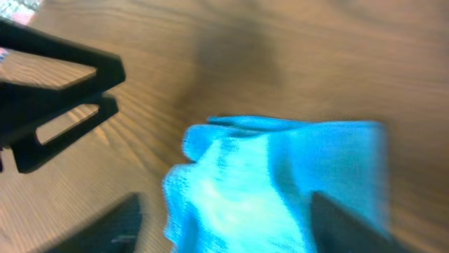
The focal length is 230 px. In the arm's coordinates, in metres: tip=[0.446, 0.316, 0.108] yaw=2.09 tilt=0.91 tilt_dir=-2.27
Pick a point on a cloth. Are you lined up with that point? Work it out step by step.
Cloth: pixel (267, 160)
Spot straight below the gripper: (264, 215)
Gap right in the image ≈ 0.004 m
Gap up in the image ≈ 0.038 m
Image right, in the arm's axes = (cos(yaw), sin(yaw)) = (cos(2.09), sin(2.09)) = (-0.496, 0.868)
Image up, in the arm's axes = (-sin(yaw), cos(yaw)) = (-0.868, -0.496)
Move = gap right × image right + gap up × image up = 0.004 × (-0.496, 0.868) + 0.038 × (-0.868, -0.496) = (-0.035, -0.015) m
New position = tip + move = (0.446, 0.316) + (-0.035, -0.015) = (0.411, 0.301) m
Length of the move = √((-0.035)² + (-0.015)²) = 0.038 m
Lined up (within 0.02 m)? 0.038 ≥ 0.02, so no
